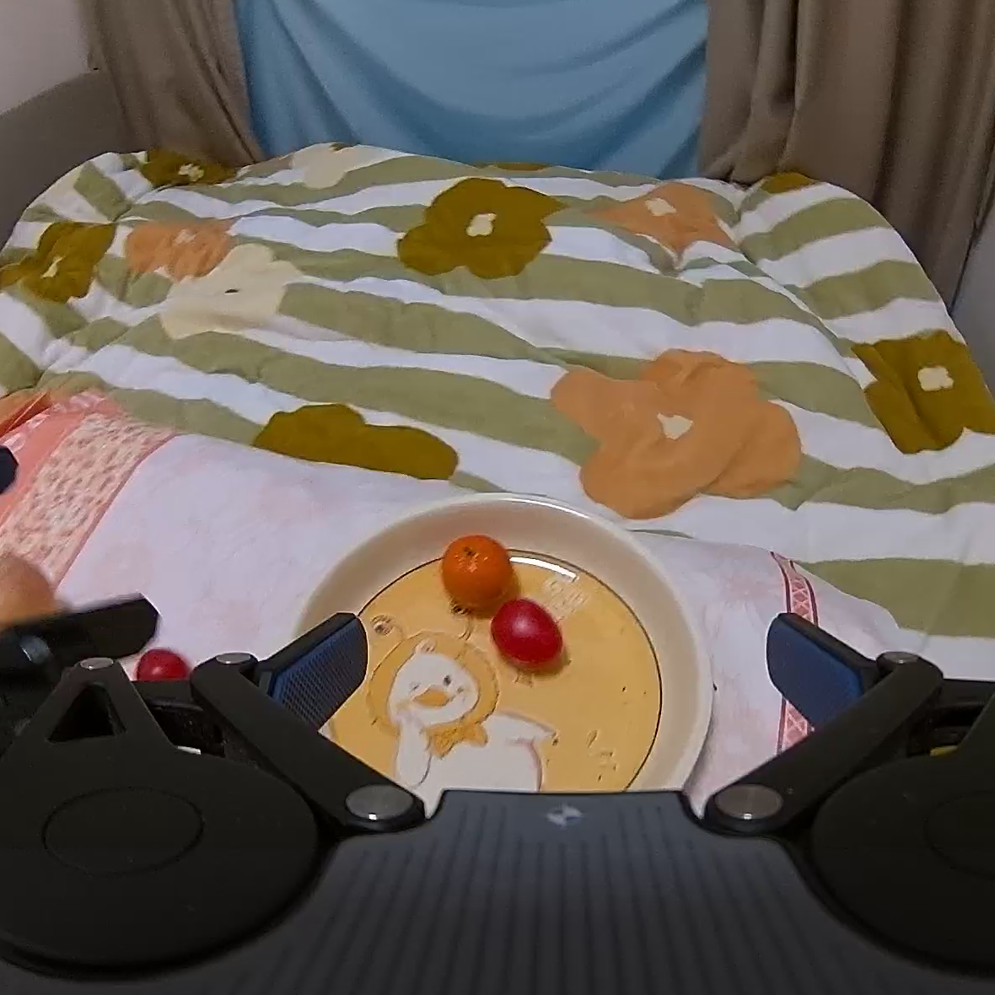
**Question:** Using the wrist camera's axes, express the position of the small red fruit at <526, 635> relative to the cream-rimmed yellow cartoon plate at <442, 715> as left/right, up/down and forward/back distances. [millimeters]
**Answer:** 41 millimeters right, 41 millimeters up and 6 millimeters forward

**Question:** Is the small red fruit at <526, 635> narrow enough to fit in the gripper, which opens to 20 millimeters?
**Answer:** Nope

